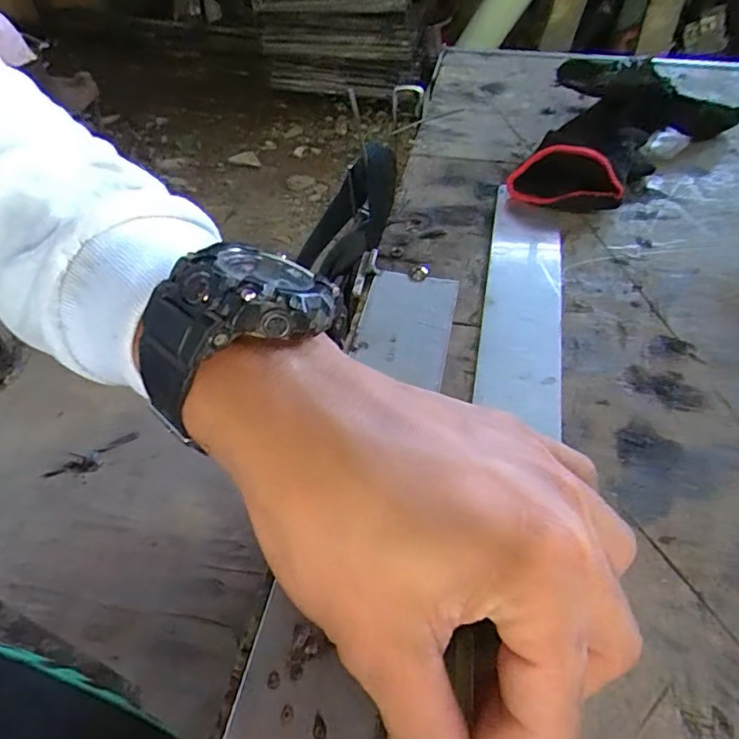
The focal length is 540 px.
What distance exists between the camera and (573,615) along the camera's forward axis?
0.405ft

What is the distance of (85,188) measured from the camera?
19.2cm

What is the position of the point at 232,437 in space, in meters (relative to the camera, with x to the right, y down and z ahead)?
(-0.036, 0.018, 0.141)

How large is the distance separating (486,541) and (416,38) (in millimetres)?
2431

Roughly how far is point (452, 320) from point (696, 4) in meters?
2.701

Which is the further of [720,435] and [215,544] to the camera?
[215,544]

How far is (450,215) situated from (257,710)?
0.289 metres

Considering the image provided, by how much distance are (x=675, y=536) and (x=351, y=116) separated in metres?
2.384

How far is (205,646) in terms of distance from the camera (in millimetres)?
914

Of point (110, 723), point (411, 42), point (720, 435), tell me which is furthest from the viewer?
point (411, 42)

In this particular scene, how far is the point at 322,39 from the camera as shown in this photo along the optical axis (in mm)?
2372

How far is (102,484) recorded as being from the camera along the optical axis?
1.082 meters

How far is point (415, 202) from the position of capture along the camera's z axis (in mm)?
364

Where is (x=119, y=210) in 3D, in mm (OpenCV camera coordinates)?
(-87, -55, 188)

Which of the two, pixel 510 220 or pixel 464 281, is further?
pixel 510 220

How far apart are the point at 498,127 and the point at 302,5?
2368 mm

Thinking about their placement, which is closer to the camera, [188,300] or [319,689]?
[188,300]

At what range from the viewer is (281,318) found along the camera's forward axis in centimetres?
14.6

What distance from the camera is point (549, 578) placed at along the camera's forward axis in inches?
4.78

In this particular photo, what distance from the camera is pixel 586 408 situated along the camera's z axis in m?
0.249

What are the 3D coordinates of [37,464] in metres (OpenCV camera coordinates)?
(-0.675, 0.193, 1.106)

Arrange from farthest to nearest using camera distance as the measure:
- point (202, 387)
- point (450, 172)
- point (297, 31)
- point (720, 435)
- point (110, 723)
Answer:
point (297, 31) → point (450, 172) → point (110, 723) → point (720, 435) → point (202, 387)

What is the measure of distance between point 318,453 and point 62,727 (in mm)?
251
